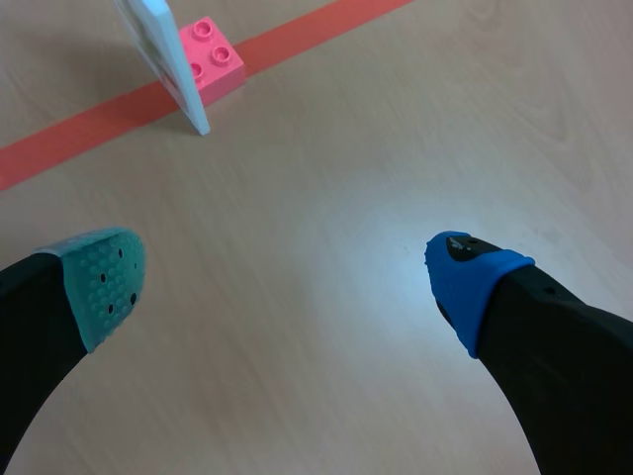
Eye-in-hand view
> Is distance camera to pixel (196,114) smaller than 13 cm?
no
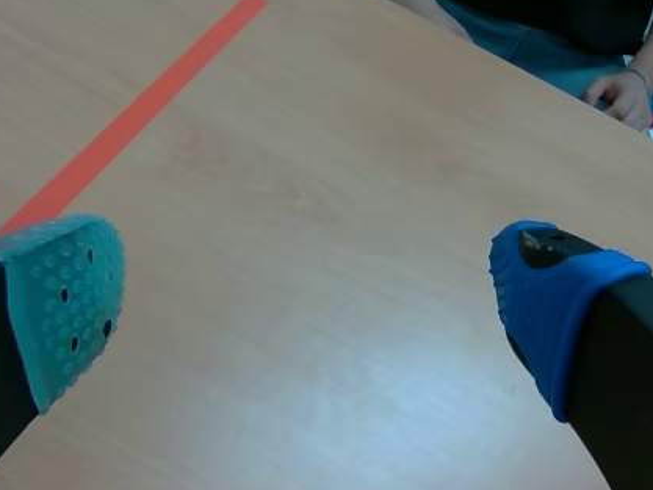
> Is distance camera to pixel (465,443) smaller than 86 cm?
yes
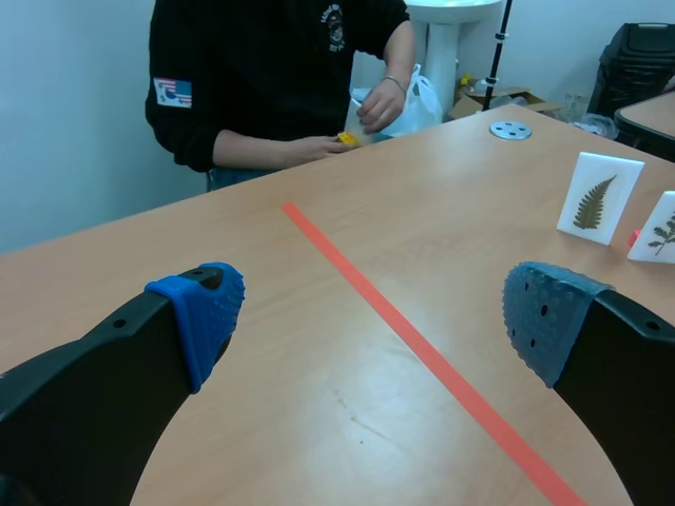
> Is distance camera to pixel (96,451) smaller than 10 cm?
yes
